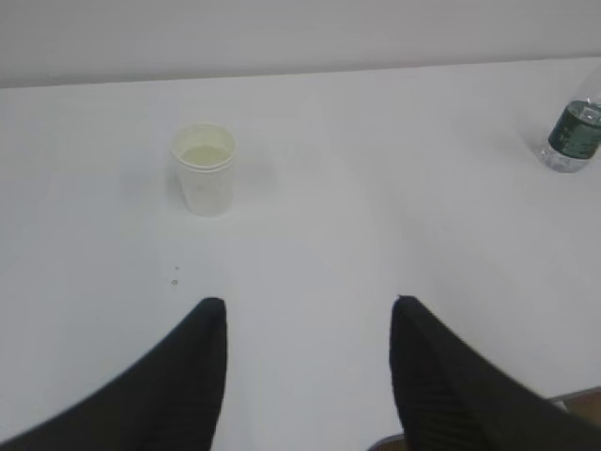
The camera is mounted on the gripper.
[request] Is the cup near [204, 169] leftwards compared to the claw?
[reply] yes
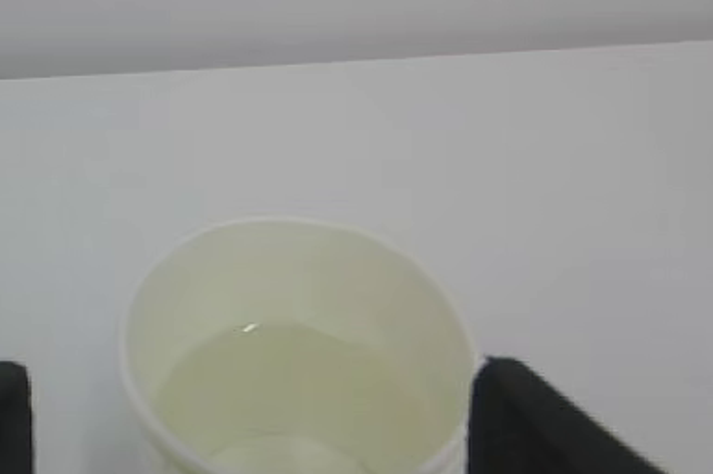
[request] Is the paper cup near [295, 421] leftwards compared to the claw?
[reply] no
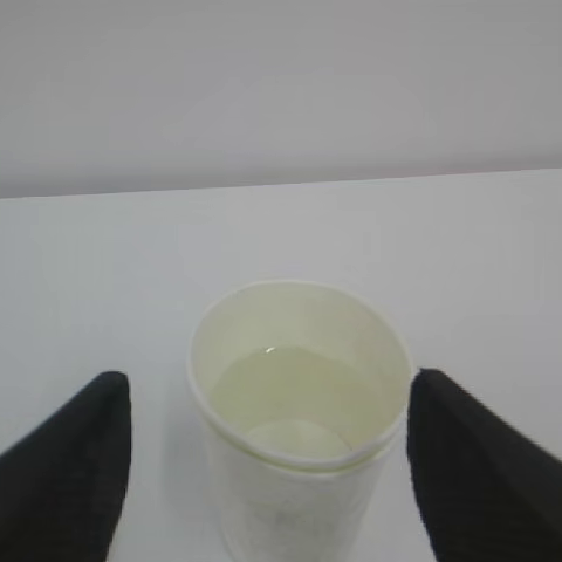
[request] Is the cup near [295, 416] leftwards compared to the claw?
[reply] no
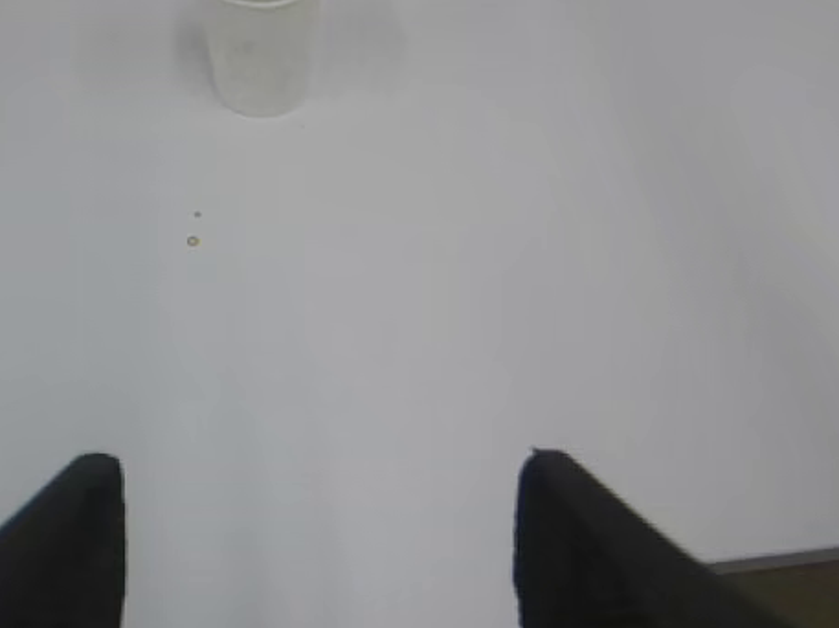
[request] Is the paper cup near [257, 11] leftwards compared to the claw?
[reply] yes
